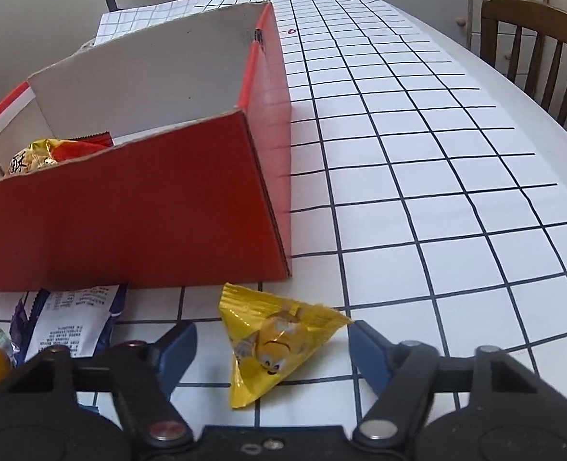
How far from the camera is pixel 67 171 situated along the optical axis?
131 millimetres

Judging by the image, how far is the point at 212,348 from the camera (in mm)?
181

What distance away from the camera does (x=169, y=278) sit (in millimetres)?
202

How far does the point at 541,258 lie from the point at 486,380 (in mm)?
160

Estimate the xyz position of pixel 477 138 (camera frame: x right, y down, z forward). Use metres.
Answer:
(0.164, -0.079, 0.265)

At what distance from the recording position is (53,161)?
25.1cm

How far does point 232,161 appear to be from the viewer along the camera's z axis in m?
0.14

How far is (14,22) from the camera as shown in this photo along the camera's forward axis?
801mm

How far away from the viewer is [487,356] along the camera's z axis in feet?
0.26

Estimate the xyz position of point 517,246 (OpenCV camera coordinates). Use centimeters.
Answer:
(14.6, 0.9, 19.0)

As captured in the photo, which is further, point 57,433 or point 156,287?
point 156,287

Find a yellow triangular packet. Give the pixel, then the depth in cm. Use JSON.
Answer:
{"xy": [272, 339], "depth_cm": 13.1}

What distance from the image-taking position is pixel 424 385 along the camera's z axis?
72 millimetres

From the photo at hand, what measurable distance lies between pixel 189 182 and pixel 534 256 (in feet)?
0.66

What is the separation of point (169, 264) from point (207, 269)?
0.02 meters

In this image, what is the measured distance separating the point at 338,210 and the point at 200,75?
194 mm

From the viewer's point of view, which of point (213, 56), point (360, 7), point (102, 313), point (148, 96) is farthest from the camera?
point (360, 7)

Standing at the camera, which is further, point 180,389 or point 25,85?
point 25,85
